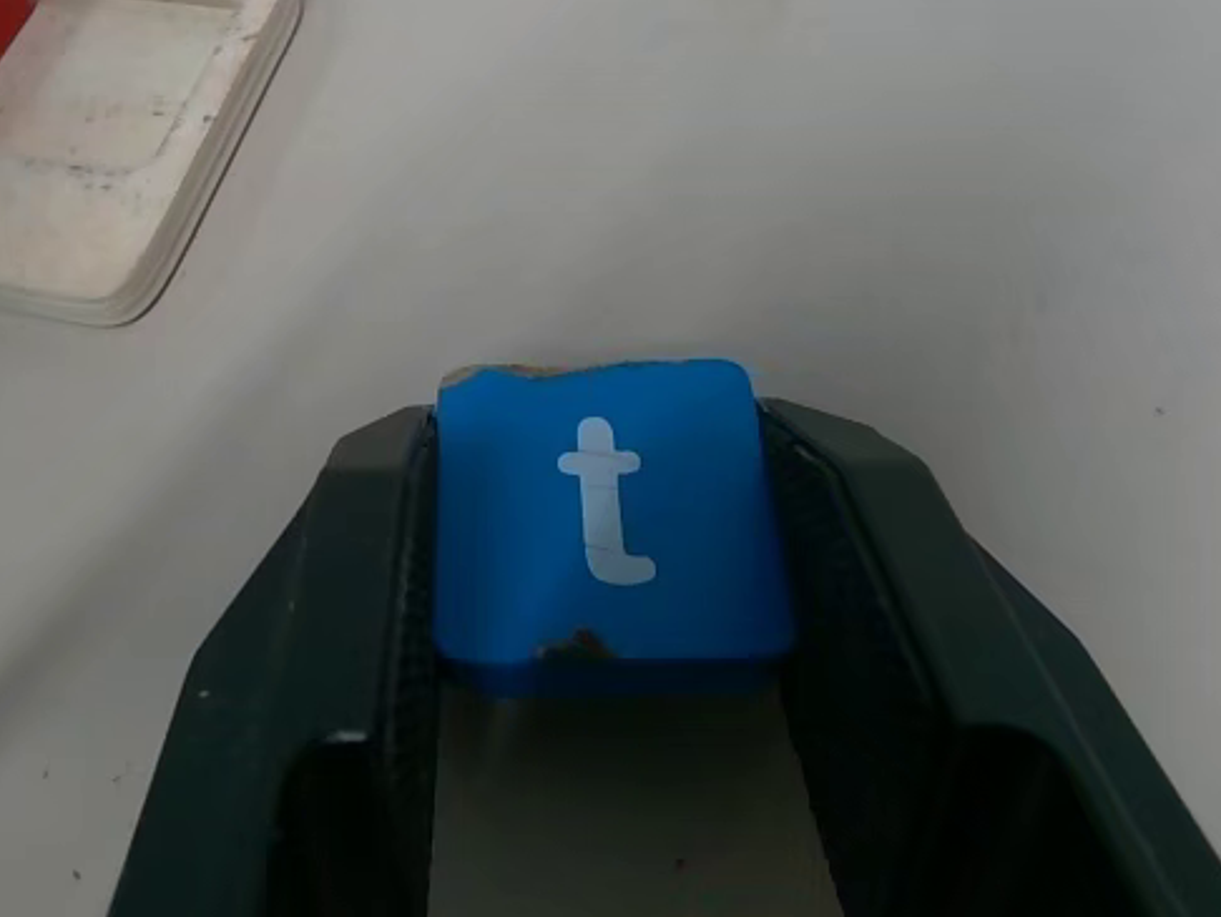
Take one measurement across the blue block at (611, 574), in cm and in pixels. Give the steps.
True span ≈ 2.9 cm
Opposite edges: (602, 370), (616, 688)
Span in the image = sqrt((616 - 602)^2 + (688 - 370)^2) = 318 px
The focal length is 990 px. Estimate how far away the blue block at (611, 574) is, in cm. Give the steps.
Depth = focal length * true span / span in the image = 990 * 2.9 / 318 = 9.0 cm
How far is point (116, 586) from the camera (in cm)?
9.6
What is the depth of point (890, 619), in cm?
6.5
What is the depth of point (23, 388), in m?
0.11
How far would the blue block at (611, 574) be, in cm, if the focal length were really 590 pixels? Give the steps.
Depth = focal length * true span / span in the image = 590 * 2.9 / 318 = 5.4 cm
